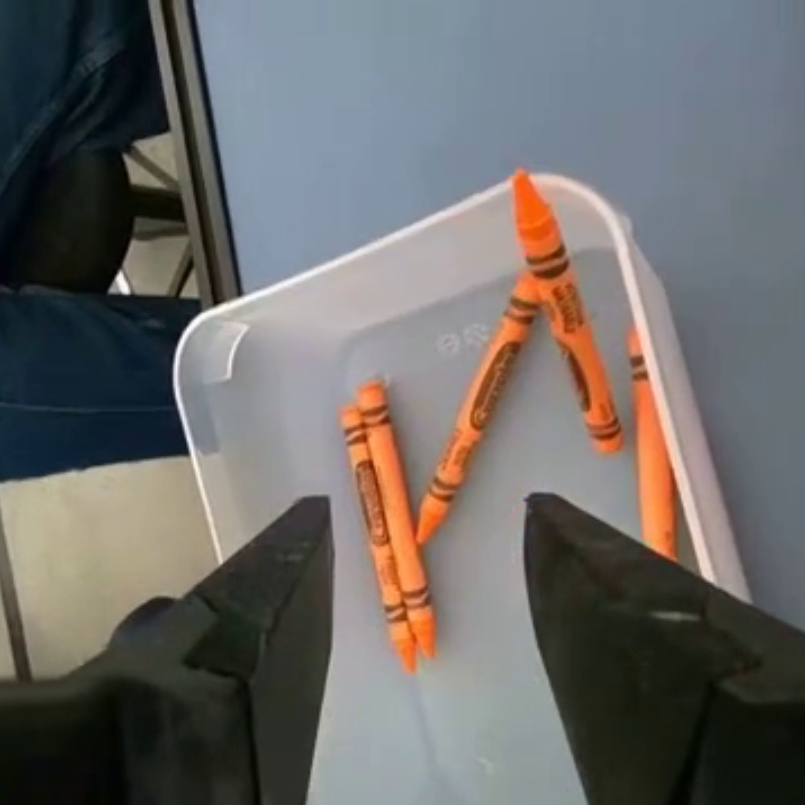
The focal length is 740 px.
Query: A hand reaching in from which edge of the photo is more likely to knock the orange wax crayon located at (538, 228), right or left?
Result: right
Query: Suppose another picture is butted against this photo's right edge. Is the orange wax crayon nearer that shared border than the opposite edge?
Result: yes
